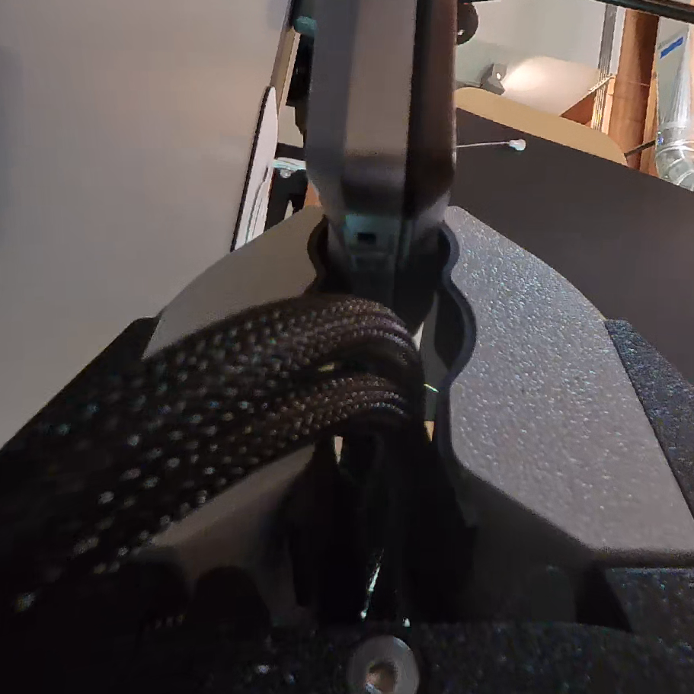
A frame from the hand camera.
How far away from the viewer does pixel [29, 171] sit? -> 12.8 cm
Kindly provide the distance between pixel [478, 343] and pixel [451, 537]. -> 2.6 cm
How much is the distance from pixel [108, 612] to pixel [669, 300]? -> 69.7 cm
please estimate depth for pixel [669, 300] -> 64.4 cm
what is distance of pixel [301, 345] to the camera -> 8.2 cm
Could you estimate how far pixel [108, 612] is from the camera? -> 6.4 cm
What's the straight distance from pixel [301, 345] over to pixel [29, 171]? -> 8.4 cm
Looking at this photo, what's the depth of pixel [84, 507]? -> 7.2 cm
